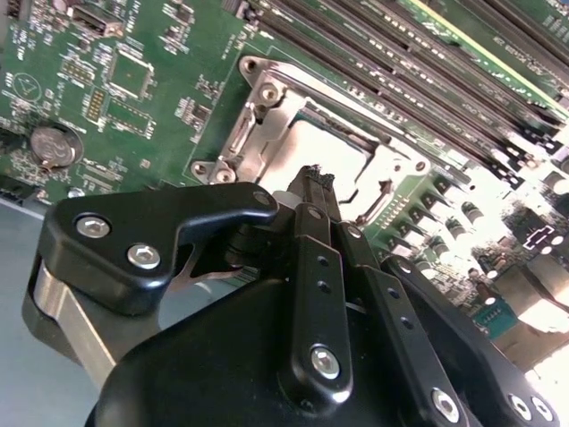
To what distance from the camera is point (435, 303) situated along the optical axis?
0.10 metres

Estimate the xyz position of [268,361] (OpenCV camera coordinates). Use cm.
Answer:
(-0.3, 2.8, 6.7)

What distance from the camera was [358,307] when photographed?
9.2cm

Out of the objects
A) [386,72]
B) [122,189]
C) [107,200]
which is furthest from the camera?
[122,189]

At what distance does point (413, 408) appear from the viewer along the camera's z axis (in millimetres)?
64

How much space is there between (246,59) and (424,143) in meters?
0.09

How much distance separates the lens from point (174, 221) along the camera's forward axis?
3.38 inches

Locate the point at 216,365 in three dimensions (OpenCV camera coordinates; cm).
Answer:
(-1.2, 2.7, 6.2)

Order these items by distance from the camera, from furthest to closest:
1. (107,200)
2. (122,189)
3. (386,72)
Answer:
1. (122,189)
2. (386,72)
3. (107,200)

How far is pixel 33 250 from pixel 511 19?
0.770 ft

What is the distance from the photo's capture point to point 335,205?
0.464 feet

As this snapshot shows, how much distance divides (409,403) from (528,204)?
167 mm

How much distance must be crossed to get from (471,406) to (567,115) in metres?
0.12

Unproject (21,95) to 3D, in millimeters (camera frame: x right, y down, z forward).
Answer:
(-121, -54, 161)

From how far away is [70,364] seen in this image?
5.55 inches

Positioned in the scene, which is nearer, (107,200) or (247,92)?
(107,200)

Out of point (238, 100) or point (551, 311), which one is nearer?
point (238, 100)

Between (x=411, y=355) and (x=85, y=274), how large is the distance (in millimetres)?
67

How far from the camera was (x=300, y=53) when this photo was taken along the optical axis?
0.486 feet

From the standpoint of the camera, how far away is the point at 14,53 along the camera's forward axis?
5.98 inches

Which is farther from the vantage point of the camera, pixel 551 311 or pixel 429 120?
pixel 551 311

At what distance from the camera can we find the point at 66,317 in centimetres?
7.2

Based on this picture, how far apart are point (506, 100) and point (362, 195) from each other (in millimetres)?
76
